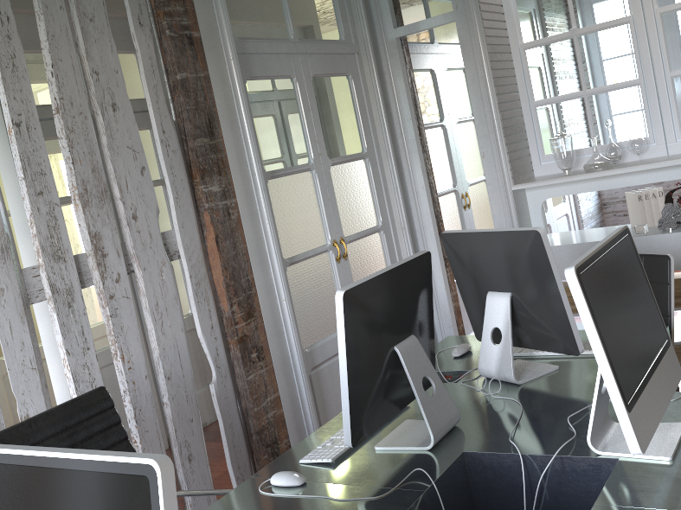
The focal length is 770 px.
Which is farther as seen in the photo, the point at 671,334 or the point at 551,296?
the point at 671,334

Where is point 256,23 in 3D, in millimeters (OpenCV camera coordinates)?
(-393, -1083, 3550)

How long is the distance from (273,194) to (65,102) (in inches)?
44.1

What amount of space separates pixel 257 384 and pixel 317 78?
1.61 m

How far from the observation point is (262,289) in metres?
3.32

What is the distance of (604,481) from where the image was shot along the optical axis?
5.90 ft

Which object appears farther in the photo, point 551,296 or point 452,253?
point 452,253

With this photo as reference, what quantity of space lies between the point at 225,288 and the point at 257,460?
737mm

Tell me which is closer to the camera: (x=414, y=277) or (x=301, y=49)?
(x=414, y=277)

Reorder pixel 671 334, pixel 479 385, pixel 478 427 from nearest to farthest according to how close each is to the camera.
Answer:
pixel 478 427, pixel 479 385, pixel 671 334

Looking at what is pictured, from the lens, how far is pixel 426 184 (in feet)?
14.3

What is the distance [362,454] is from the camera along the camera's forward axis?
2126 millimetres

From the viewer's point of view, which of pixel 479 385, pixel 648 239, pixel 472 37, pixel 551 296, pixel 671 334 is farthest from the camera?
pixel 472 37

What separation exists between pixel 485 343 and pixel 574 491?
0.71 meters

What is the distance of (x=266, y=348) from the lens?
3310 millimetres

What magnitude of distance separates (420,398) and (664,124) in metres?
2.56

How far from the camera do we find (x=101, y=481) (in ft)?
3.42

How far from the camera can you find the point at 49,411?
2.15m

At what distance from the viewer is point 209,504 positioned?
9.93 feet

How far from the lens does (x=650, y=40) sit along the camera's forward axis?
12.5 feet

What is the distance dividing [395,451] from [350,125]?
7.73ft

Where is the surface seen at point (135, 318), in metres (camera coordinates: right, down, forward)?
(-0.74, 0.23, 2.81)

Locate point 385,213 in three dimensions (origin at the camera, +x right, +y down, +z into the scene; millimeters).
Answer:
(253, -231, 4283)
